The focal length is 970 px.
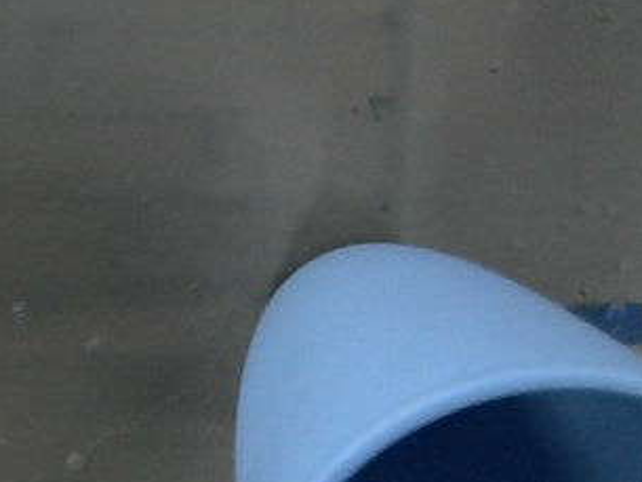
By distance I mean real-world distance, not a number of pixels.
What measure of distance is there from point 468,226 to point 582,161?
30 mm

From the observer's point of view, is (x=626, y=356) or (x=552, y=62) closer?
(x=626, y=356)

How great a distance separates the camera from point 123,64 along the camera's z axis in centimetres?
21.4

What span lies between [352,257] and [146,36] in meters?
0.068

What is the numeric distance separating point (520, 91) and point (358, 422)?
116 millimetres

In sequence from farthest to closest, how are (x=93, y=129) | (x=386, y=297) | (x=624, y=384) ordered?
(x=93, y=129) → (x=386, y=297) → (x=624, y=384)

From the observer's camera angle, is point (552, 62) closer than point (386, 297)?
No

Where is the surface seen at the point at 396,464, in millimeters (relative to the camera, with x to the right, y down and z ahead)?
(17, 52, 237)

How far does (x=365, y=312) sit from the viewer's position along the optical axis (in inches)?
7.05

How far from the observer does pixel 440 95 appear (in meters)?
0.226

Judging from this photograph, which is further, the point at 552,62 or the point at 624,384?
the point at 552,62

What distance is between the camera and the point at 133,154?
0.219 metres

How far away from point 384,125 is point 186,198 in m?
0.048

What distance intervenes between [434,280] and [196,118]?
0.065 meters

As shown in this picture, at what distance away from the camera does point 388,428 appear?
13.4cm

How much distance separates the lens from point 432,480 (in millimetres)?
228

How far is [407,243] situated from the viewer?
0.233 metres

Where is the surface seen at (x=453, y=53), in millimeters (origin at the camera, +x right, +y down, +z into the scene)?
(30, -42, 224)

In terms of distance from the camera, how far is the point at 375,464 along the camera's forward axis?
0.239 m

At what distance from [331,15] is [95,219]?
2.80 inches

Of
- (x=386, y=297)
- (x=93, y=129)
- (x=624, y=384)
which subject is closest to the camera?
(x=624, y=384)

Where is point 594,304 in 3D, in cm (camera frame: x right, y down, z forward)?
(6.5, 1.5, 24.4)

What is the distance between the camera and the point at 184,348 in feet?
0.763
